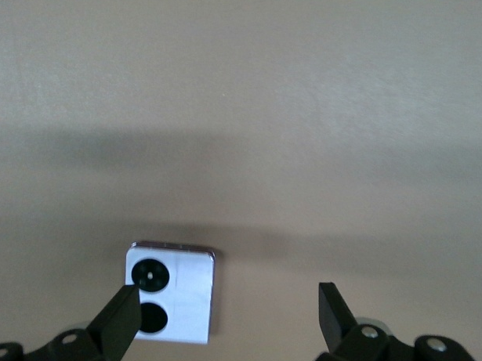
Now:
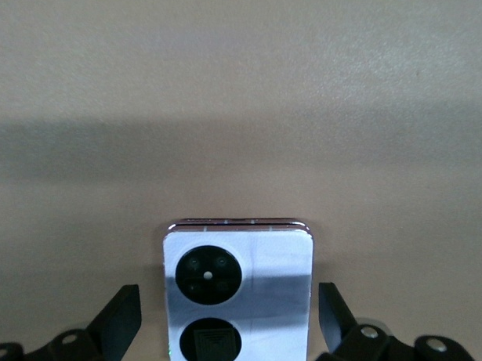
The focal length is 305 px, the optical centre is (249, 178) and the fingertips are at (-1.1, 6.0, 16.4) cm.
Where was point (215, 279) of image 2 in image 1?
[154, 278]
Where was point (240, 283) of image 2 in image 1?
[168, 282]
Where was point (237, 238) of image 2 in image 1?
[168, 255]
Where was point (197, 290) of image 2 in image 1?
[143, 284]
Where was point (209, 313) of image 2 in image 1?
[149, 299]
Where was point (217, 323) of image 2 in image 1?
[153, 306]
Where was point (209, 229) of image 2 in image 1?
[153, 249]
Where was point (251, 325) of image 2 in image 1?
[174, 309]
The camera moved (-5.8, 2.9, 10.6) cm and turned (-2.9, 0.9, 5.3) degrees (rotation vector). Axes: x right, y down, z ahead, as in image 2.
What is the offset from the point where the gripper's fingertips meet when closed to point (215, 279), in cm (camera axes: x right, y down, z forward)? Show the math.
Match in image 1: (154, 278)
Lens distortion: small
Corrected for the turn = (154, 278) rotated by (2.9, -0.9, -5.3) degrees = (159, 270)
Shift in x = 159 − 215 = -56 px
Pixels from centre = 159 − 249 = -90 px
Depth = (focal length × move right − pixels from centre × move ahead) ÷ shift = (305 × (-5.8) − (-90) × 10.6) ÷ (-56) = (-1769 − (-954)) ÷ (-56) = -815 ÷ (-56) = 14.6 cm
Right of the camera = (x − centre x) × depth ÷ focal length = (215 − 249) × 14.6 ÷ 305 = -1.6 cm
Down from the camera = (y − centre y) × depth ÷ focal length = (279 − 178) × 14.6 ÷ 305 = 4.8 cm
Offset = (right, down, depth) − fingertips = (-1.6, 4.8, 14.6) − (-1.1, 6.0, 16.4) = (-0.5, -1.2, -1.8) cm
Between the fingers? maybe
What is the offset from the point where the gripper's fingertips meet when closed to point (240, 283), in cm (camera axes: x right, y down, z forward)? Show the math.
Match in image 1: (168, 282)
Lens distortion: small
Corrected for the turn = (168, 282) rotated by (2.9, -0.9, -5.3) degrees = (173, 273)
Shift in x = 173 − 240 = -67 px
Pixels from centre = 173 − 249 = -76 px
Depth = (focal length × move right − pixels from centre × move ahead) ÷ shift = (305 × (-5.8) − (-76) × 10.6) ÷ (-67) = (-1769 − (-805.6)) ÷ (-67) = -963.4 ÷ (-67) = 14.4 cm
Right of the camera = (x − centre x) × depth ÷ focal length = (240 − 249) × 14.4 ÷ 305 = -0.4 cm
Down from the camera = (y − centre y) × depth ÷ focal length = (283 − 178) × 14.4 ÷ 305 = 5.0 cm
Offset = (right, down, depth) − fingertips = (-0.4, 5.0, 14.4) − (-1.1, 6.0, 16.4) = (0.7, -1.0, -2.0) cm
Between the fingers? maybe
